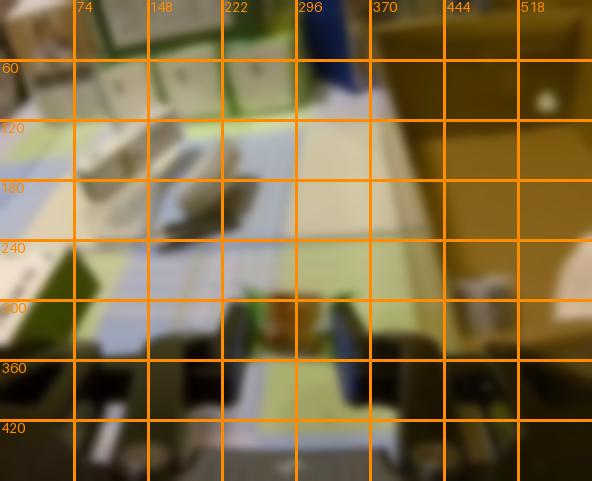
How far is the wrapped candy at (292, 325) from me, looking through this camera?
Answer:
13.6 centimeters
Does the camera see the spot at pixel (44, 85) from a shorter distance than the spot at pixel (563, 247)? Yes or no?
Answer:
no
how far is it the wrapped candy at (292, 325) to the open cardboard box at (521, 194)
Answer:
34.5 centimeters
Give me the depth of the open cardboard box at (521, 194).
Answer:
40.9 centimeters
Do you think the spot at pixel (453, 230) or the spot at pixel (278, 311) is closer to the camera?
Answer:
the spot at pixel (278, 311)
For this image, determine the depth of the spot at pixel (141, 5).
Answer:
49.5 centimeters
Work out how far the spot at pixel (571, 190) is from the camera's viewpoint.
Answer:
39.9 centimeters
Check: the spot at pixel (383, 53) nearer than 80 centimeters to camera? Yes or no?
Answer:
yes
